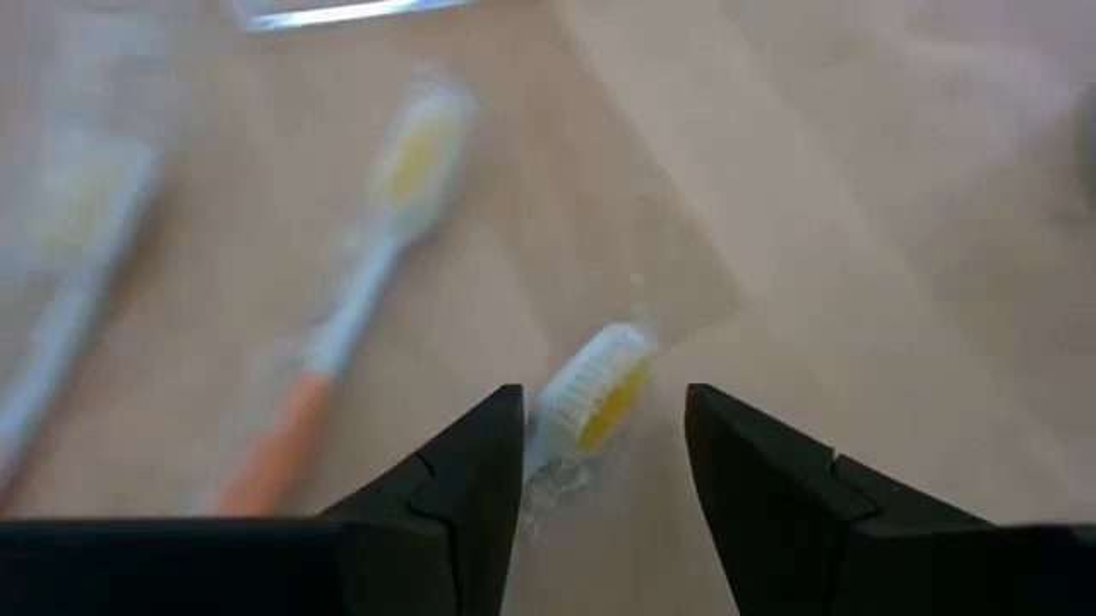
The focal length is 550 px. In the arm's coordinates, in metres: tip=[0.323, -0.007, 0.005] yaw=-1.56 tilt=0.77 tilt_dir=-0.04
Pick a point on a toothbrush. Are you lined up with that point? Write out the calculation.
Toothbrush: pixel (408, 189)
Spot straight below the gripper: (604, 404)
Offset right in the image ~ -0.046 m
Offset up in the image ~ 0.057 m
Image right, in the arm's axes = (cos(yaw), sin(yaw)) = (cos(-1.56), sin(-1.56)) = (0.011, -1.000)
Image up, in the arm's axes = (-sin(yaw), cos(yaw)) = (1.000, 0.011)
Move = offset right * image right + offset up * image up = -0.046 * (0.011, -1.000) + 0.057 * (1.000, 0.011) = (0.056, 0.047) m
New position = tip + move = (0.323, -0.007) + (0.056, 0.047) = (0.379, 0.040) m
Distance to move = sqrt(0.056**2 + 0.047**2) = 0.073 m
Lined up (within 0.02 m)? 0.073 >= 0.02, so no
